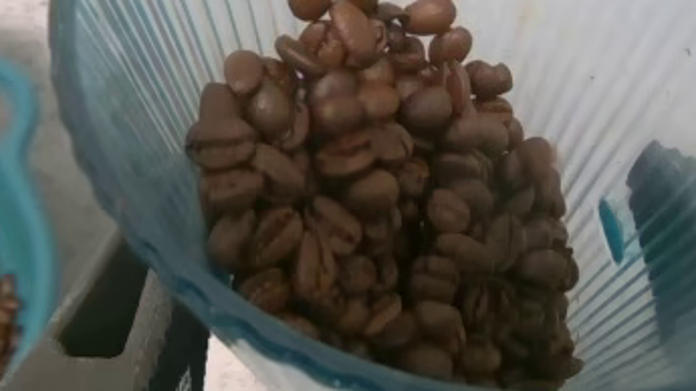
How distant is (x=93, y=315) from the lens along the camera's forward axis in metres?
0.085

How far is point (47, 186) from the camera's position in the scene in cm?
30.1

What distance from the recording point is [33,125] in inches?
8.82

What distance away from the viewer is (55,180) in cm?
30.3

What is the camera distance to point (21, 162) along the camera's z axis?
0.217m

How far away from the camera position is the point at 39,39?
339 millimetres
